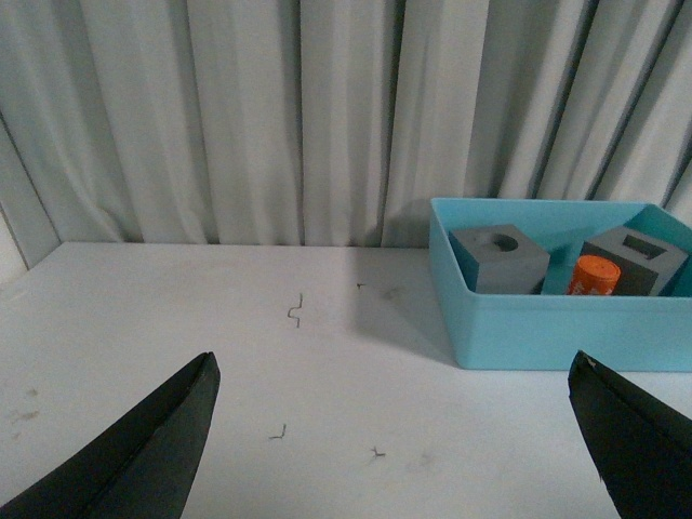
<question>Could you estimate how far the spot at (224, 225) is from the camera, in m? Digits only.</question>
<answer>0.665</answer>
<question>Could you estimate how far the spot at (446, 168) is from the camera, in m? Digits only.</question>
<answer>0.598</answer>
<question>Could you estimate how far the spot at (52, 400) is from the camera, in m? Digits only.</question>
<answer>0.422</answer>
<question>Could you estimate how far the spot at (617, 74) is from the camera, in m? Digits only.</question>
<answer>0.513</answer>
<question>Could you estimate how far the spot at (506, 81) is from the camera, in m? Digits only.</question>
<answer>0.547</answer>
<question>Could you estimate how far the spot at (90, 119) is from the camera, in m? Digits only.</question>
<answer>0.572</answer>
